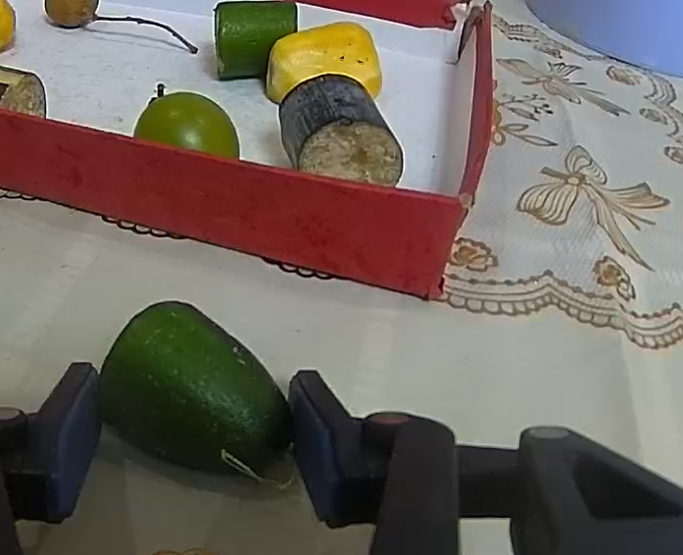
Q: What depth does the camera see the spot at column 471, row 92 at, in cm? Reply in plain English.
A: 28.5cm from the camera.
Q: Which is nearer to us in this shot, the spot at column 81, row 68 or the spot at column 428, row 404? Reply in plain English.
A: It looks like the spot at column 428, row 404 is nearer.
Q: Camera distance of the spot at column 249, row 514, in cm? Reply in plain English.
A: 15.0cm.
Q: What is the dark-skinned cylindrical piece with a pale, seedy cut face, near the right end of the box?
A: It looks like a cut piece of eggplant.
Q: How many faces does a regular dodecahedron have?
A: Twelve faces
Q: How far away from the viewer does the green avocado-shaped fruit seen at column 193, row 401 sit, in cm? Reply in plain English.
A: I'd estimate 14.1cm.
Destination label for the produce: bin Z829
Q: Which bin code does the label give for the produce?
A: Bin Z829
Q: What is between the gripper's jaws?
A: A dark green vegetable piece with a rounded end
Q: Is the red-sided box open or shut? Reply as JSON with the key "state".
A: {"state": "open"}
